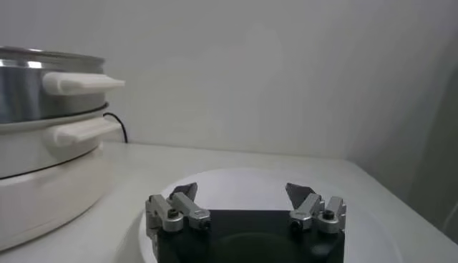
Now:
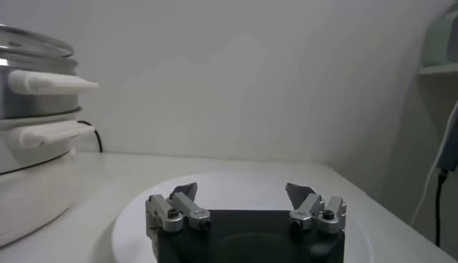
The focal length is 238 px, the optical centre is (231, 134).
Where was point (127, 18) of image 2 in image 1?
[150, 11]
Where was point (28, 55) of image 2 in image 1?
[60, 56]
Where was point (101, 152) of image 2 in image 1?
[126, 143]
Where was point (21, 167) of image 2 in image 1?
[57, 163]
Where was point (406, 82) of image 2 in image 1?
[446, 74]
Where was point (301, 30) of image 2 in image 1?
[329, 19]
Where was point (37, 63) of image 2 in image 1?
[68, 64]
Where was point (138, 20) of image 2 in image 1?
[161, 12]
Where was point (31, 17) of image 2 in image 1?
[60, 12]
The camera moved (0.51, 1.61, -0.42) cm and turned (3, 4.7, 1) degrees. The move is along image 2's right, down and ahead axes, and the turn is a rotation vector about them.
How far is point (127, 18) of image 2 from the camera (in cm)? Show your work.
In image 1: (150, 11)
Lens distortion: small
Without the rotation = (150, 11) rotated by (-3, -4.7, -1) degrees = (128, 24)
Parallax in y = 24 - 18 = 6 px, too small to triangulate
Estimated depth ≈ 59.8 cm
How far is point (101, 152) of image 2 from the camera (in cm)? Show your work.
In image 1: (126, 143)
Lens distortion: small
Without the rotation = (126, 143) rotated by (-3, -4.7, -1) degrees = (102, 158)
Parallax in y = 158 - 152 = 6 px, too small to triangulate
Estimated depth ≈ 65.1 cm
